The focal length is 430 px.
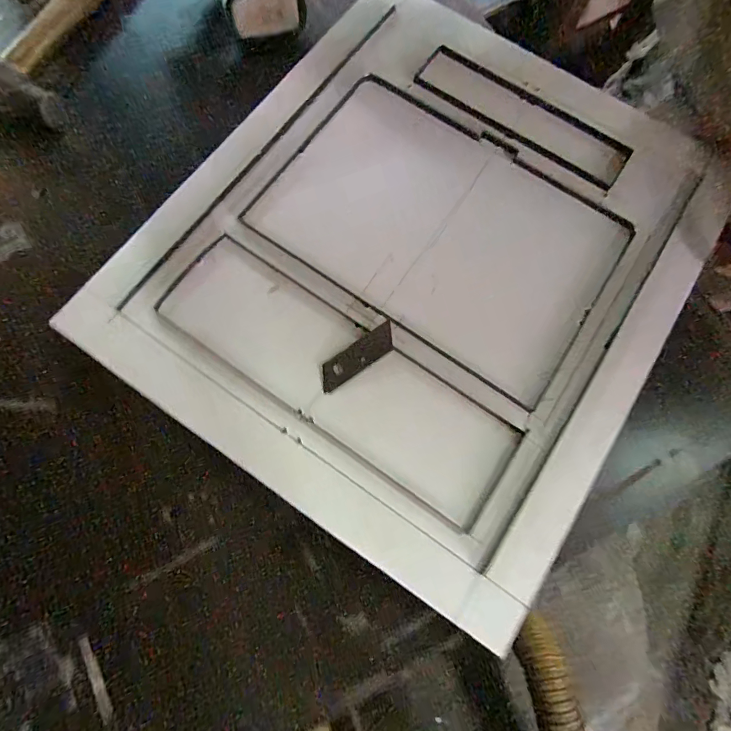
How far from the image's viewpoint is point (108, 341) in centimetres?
25.3

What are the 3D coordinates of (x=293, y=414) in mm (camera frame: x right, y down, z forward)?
(-42, 29, 250)

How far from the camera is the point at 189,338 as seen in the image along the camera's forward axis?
0.847 feet

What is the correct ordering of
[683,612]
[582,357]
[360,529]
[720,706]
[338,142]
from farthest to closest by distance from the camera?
1. [683,612]
2. [720,706]
3. [338,142]
4. [582,357]
5. [360,529]

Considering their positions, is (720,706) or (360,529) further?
(720,706)

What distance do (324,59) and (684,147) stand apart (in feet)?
0.876

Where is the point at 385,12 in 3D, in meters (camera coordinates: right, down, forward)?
(0.016, -0.274, 0.328)

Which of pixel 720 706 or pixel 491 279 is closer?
pixel 491 279

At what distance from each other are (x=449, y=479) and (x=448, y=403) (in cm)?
4.3

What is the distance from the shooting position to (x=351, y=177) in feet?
0.971

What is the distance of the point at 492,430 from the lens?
253 mm

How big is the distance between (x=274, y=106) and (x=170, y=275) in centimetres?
14.3

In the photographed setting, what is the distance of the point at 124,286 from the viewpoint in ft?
0.854

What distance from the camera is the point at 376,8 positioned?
32.8 centimetres

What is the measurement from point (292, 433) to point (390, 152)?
0.207m

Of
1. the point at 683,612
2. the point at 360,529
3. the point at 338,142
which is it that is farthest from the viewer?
the point at 683,612

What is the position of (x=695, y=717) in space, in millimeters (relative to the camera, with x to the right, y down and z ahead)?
(638, 681, 857)

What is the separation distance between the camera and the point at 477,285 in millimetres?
278

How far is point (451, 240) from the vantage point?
0.284 m

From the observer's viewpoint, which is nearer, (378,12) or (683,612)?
(378,12)

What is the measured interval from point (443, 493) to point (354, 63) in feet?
1.016

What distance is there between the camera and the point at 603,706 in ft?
2.005

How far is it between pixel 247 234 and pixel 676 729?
1.192m
